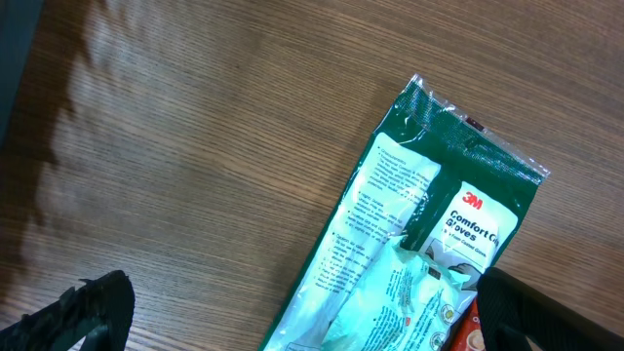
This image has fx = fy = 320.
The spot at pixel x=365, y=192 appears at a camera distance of 22.1 centimeters.
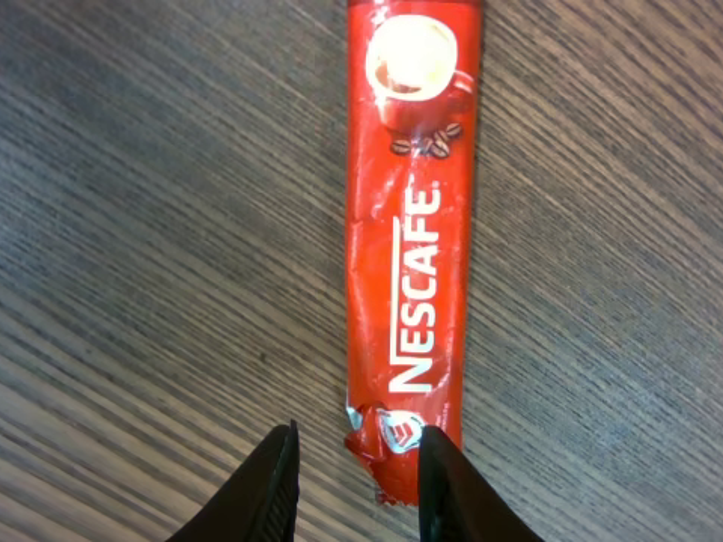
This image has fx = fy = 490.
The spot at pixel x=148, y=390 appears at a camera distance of 12.4 centimeters.
